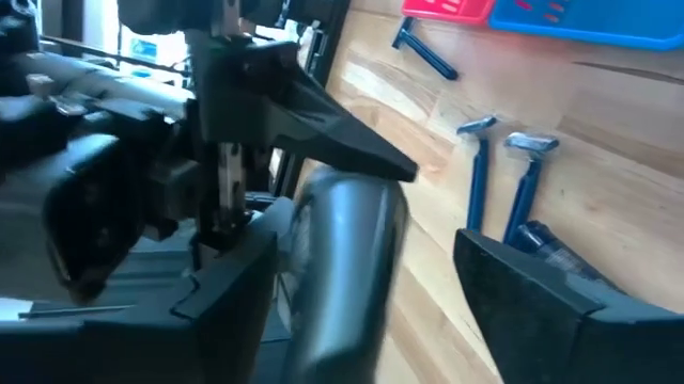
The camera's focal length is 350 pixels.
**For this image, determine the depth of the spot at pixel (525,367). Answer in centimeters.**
7.4

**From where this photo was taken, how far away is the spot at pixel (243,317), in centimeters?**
7.9

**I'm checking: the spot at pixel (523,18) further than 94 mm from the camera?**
yes

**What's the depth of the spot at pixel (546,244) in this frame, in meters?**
0.213

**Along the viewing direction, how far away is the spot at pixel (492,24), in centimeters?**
22.2

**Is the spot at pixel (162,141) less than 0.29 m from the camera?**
yes

